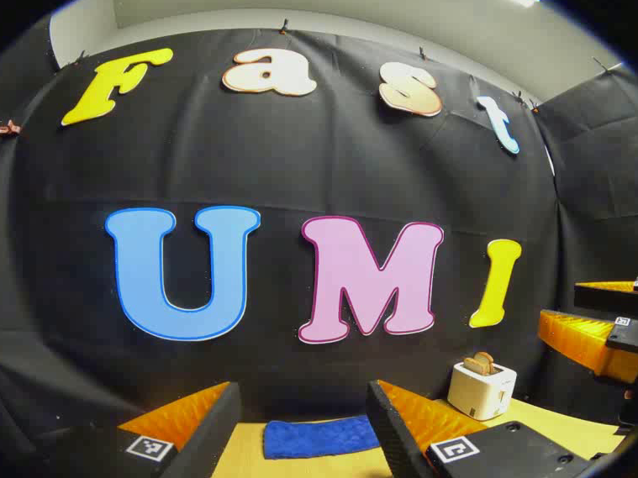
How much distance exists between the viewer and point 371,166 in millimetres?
597

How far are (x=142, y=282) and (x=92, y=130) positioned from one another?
19.21 inches

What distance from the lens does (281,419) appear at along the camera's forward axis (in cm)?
55.6

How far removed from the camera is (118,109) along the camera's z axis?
0.468 m

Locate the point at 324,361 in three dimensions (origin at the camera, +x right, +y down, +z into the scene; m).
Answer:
(0.018, 0.317, 0.550)

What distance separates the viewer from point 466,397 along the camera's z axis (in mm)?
537

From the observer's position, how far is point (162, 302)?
0.446 meters

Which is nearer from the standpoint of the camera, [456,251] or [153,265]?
[153,265]

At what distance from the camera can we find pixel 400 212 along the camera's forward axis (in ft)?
1.959

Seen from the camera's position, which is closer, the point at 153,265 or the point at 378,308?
the point at 153,265

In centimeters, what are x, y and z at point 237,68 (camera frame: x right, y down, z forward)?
(-20.4, -53.2, 55.6)

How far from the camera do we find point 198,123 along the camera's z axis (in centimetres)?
51.4

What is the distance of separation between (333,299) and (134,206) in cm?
47.8

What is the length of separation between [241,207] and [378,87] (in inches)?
21.67

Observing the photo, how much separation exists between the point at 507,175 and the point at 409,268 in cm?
50.0

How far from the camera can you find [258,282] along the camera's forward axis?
51.5 centimetres

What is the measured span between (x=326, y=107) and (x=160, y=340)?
0.727 m

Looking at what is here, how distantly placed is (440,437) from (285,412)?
655mm

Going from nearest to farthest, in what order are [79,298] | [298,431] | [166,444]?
[166,444]
[79,298]
[298,431]

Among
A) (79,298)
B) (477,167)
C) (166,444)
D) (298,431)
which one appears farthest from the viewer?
(477,167)

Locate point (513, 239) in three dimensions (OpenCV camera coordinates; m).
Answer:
(0.583, -0.012, 0.645)

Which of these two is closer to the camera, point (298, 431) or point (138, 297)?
point (138, 297)

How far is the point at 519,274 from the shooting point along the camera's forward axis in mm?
648
